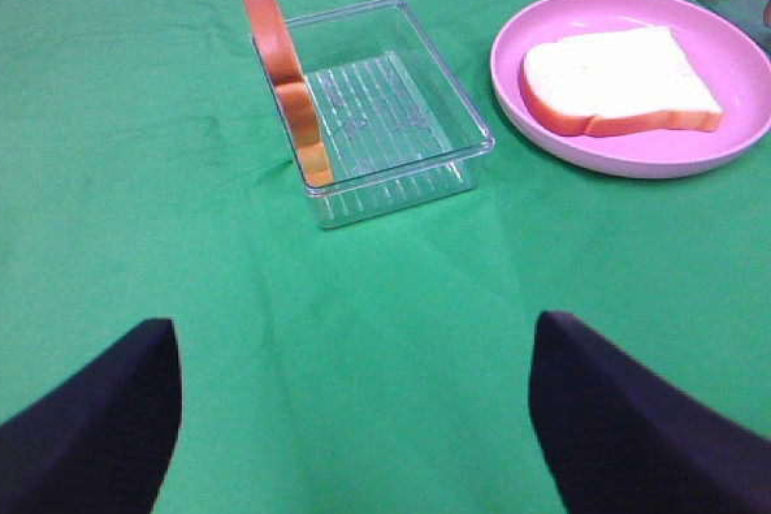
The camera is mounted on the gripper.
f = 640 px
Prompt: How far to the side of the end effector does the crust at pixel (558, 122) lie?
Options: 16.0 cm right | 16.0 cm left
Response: 16.0 cm right

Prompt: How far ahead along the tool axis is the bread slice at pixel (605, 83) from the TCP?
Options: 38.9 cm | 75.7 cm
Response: 38.9 cm

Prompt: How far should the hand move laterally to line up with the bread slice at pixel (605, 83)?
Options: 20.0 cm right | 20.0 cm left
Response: 20.0 cm right

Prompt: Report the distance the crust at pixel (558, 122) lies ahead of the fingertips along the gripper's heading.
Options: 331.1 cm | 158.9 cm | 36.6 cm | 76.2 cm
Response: 36.6 cm

